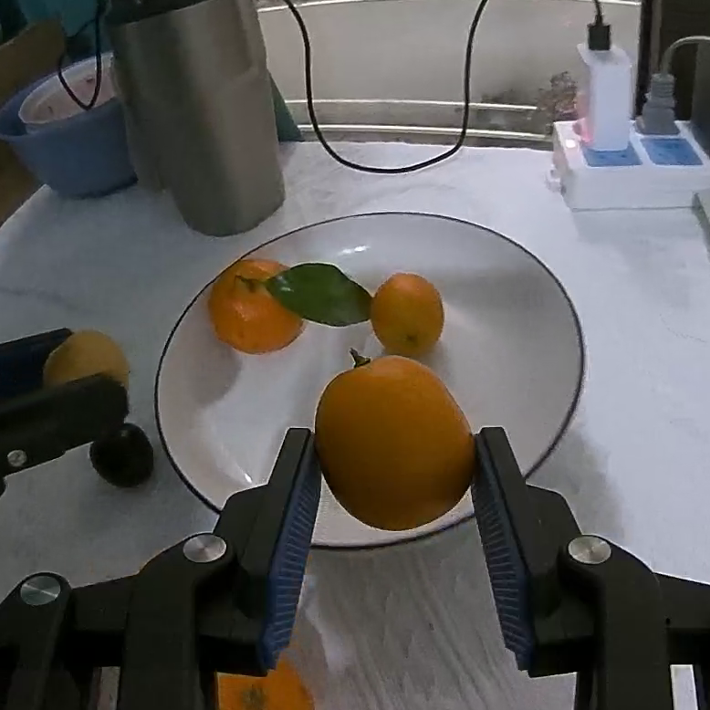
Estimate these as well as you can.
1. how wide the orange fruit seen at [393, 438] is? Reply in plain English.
The real-world width of the orange fruit seen at [393, 438] is close to 31 millimetres.
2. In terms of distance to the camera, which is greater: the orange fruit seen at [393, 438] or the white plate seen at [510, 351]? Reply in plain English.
Of the orange fruit seen at [393, 438] and the white plate seen at [510, 351], the one sitting further away is the white plate.
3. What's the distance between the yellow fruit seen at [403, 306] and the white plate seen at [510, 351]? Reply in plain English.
Straight-line distance, the yellow fruit seen at [403, 306] to the white plate seen at [510, 351]: 50 millimetres.
